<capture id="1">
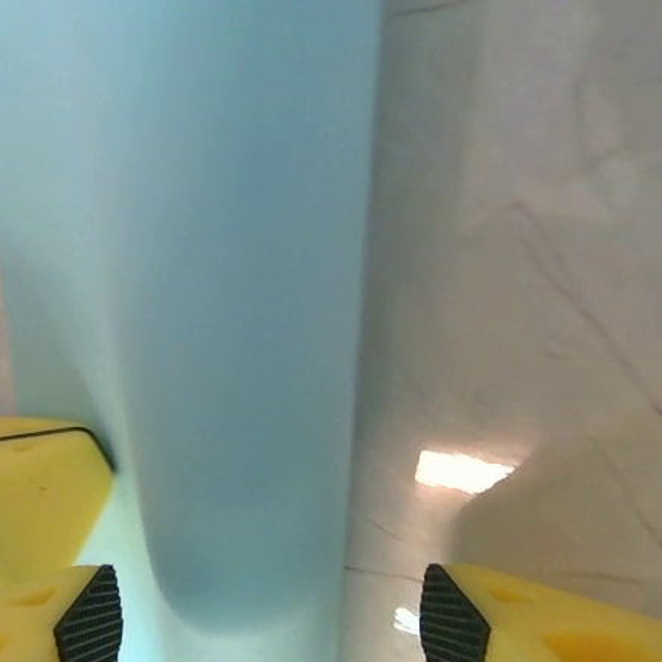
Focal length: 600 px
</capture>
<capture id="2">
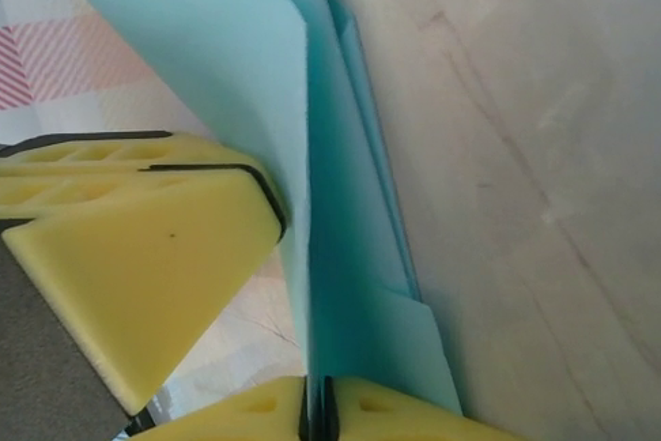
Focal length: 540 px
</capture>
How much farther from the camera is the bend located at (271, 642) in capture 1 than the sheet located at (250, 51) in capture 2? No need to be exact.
4 centimeters
